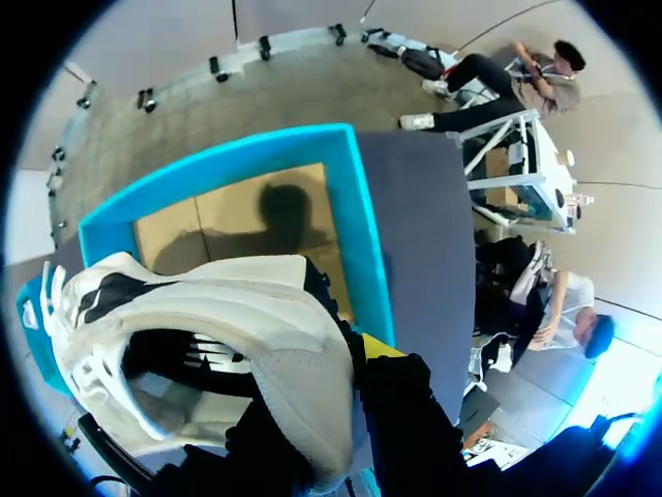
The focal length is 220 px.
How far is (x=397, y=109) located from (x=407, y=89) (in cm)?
23.0

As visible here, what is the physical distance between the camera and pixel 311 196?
328mm

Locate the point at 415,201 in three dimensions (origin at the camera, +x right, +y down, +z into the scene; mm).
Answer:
(132, -101, 389)

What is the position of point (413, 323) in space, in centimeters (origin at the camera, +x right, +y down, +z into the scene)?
(14.2, 14.4, 42.5)

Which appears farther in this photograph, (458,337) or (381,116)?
(381,116)

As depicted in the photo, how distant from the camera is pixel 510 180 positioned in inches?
29.87

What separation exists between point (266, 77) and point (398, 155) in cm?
113.9

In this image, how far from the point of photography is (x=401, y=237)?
391 mm

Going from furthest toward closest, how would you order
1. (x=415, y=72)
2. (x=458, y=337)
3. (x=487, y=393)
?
1. (x=415, y=72)
2. (x=487, y=393)
3. (x=458, y=337)

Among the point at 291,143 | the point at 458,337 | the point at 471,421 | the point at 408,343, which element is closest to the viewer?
the point at 291,143

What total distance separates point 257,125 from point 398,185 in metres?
0.966

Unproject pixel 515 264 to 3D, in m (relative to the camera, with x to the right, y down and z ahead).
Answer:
(0.862, 0.049, 0.856)

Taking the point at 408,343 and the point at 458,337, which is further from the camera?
the point at 458,337

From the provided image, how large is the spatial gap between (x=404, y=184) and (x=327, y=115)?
943mm

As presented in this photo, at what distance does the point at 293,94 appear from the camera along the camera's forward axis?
0.957 metres

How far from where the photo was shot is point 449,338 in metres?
0.469

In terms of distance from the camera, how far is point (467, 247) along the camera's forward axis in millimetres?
444

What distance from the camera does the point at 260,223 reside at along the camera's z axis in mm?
311

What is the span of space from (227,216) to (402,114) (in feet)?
4.367

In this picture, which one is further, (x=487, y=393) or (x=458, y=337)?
(x=487, y=393)

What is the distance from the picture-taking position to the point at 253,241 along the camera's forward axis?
1.025ft

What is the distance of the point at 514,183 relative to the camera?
0.745 meters

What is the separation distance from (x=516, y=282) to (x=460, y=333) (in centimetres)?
68.6
